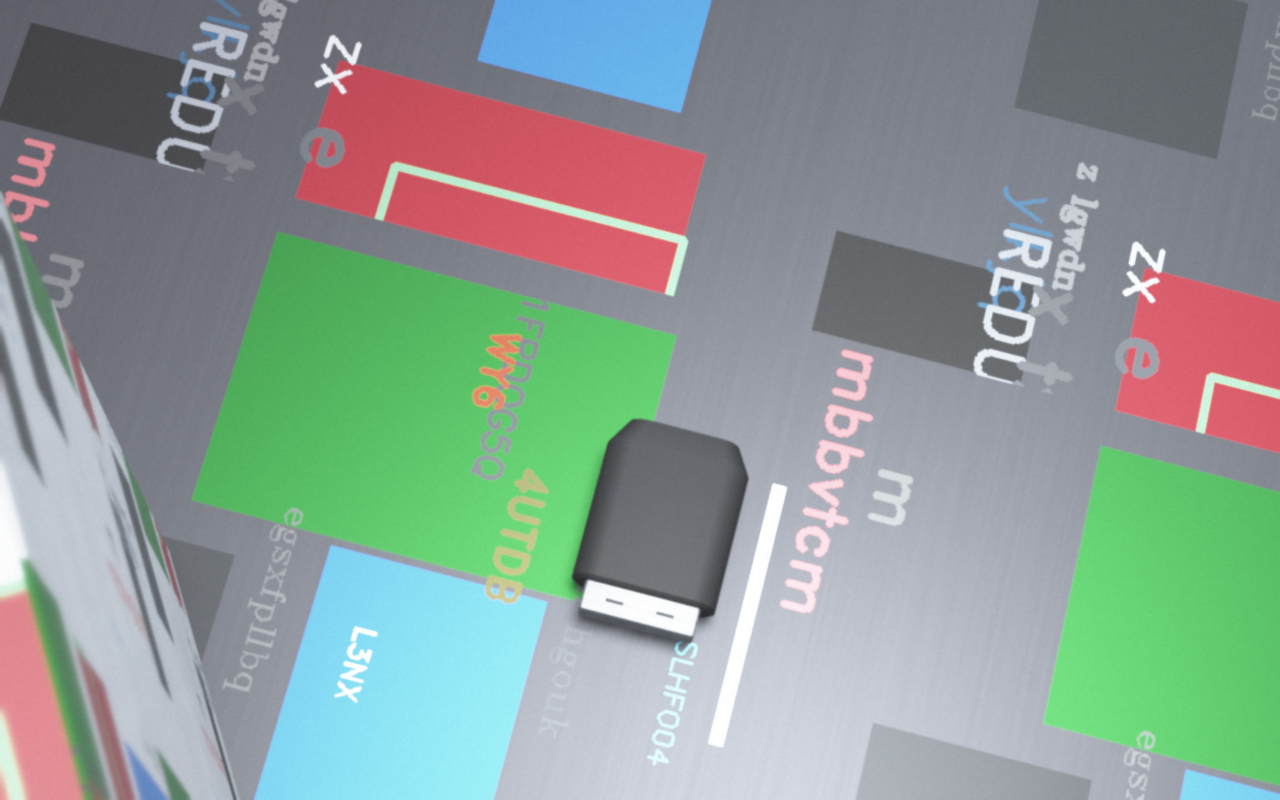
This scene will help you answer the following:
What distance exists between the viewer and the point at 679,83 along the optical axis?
1.968ft

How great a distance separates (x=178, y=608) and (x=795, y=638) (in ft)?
0.43

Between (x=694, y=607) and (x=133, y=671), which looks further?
(x=694, y=607)

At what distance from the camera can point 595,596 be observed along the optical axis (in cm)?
55.2

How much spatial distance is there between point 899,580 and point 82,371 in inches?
8.02

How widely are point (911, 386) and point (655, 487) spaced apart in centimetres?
6.5

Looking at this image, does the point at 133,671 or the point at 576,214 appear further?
the point at 576,214

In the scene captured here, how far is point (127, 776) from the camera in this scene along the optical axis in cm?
28.8

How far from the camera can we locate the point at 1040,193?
59.7 centimetres

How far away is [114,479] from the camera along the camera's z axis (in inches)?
17.11

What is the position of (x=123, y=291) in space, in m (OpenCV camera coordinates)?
(-0.114, -0.024, 0.577)

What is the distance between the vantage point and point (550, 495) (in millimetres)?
569

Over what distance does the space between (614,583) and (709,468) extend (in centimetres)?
3.2

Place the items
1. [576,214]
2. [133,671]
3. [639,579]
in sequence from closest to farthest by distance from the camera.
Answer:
[133,671] → [639,579] → [576,214]

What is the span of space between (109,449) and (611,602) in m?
0.14

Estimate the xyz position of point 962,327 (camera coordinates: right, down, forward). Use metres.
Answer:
(0.072, -0.016, 0.586)

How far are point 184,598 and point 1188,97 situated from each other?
255 mm

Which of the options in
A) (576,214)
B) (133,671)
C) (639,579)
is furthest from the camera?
(576,214)

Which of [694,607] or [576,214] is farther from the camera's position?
[576,214]

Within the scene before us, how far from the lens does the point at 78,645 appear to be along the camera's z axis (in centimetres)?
27.6

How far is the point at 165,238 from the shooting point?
582mm

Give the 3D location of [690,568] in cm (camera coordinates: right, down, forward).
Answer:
(1.1, 3.5, 55.2)

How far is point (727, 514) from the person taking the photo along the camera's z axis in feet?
1.83
